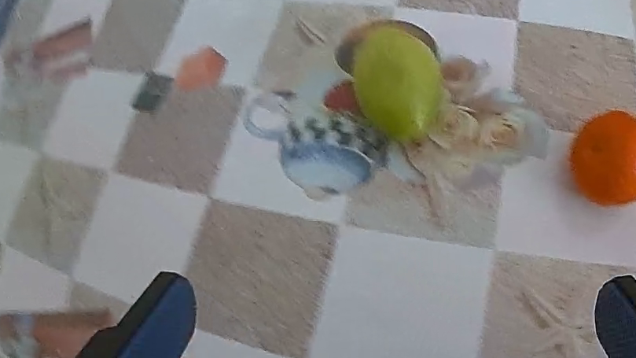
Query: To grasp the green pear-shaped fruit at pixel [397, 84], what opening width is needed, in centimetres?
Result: around 4.4 centimetres
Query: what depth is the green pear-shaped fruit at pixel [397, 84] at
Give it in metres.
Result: around 0.200 metres
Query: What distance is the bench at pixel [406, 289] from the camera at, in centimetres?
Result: around 19.2 centimetres
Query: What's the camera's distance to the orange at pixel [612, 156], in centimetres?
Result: around 17.6 centimetres
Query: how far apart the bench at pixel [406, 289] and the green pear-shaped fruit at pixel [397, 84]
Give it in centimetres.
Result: around 8.5 centimetres
